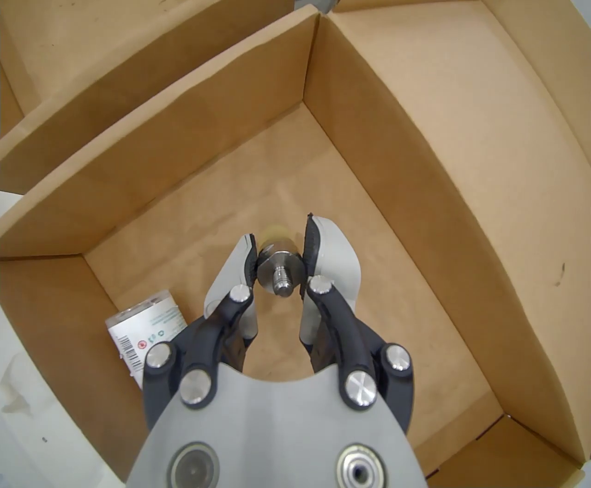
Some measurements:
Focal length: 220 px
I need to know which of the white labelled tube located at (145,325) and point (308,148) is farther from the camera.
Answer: point (308,148)
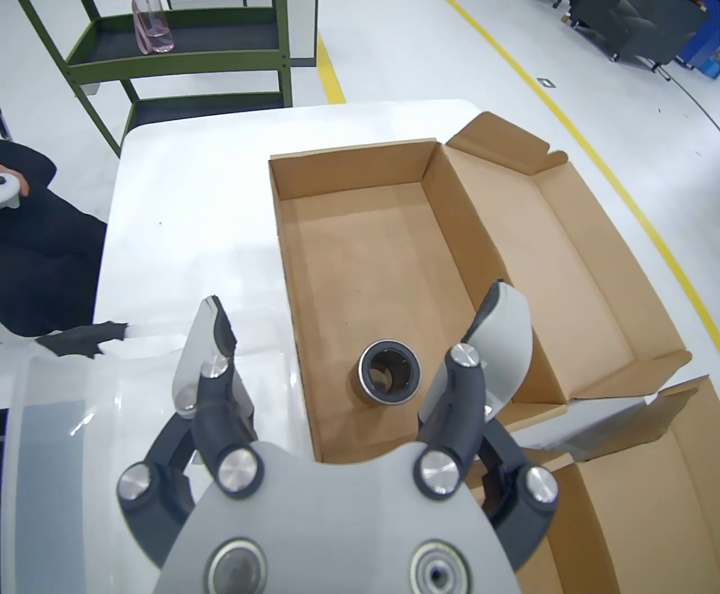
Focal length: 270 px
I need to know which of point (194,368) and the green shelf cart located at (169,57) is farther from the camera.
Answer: the green shelf cart located at (169,57)
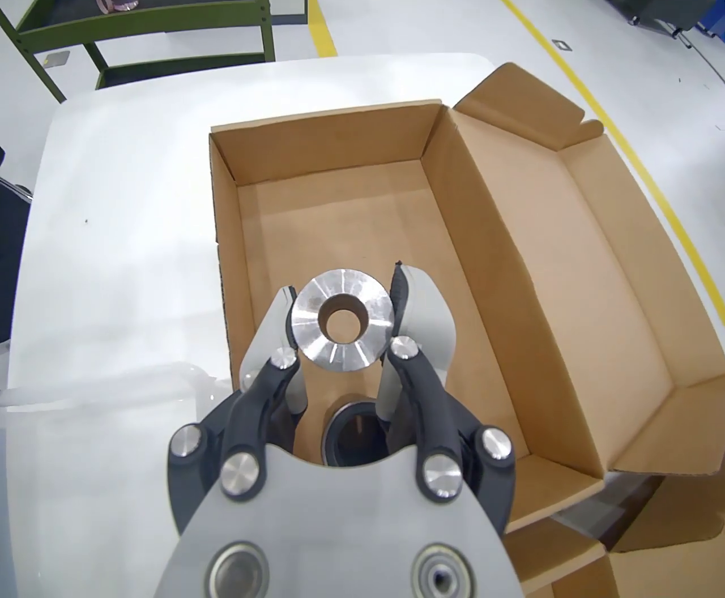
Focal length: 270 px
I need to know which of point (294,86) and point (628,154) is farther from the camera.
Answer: point (628,154)
